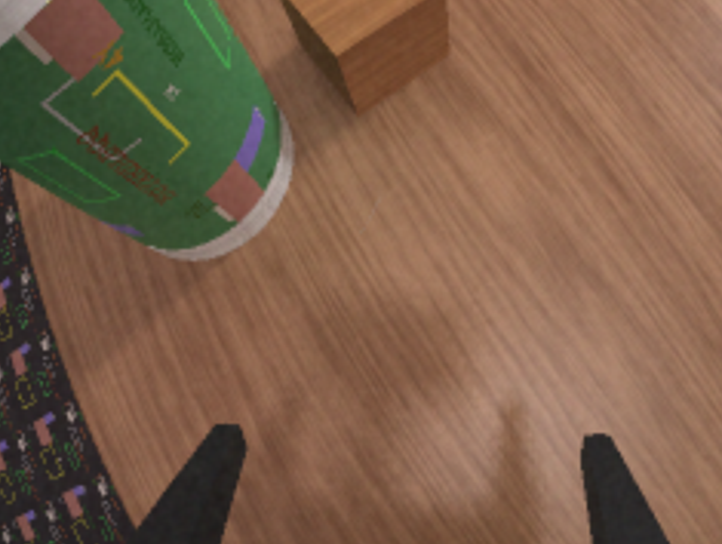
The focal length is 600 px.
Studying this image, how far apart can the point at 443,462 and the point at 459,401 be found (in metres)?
0.020

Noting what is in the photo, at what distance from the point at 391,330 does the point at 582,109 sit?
99mm

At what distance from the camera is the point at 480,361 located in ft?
0.588

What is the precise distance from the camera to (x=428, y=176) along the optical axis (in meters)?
0.194

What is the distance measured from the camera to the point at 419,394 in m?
0.181

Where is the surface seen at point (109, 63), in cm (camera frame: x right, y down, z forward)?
(-4.8, -3.7, 10.1)

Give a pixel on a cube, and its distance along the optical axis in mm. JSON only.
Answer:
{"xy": [367, 13], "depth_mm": 165}

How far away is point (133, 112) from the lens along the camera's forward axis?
4.57 inches

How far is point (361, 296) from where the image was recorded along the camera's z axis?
19.0 centimetres

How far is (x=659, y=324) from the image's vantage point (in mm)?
171

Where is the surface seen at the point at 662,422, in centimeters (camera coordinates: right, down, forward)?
(9.0, 4.9, 16.5)

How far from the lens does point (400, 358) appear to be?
184 mm

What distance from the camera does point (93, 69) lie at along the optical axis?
10.0 cm
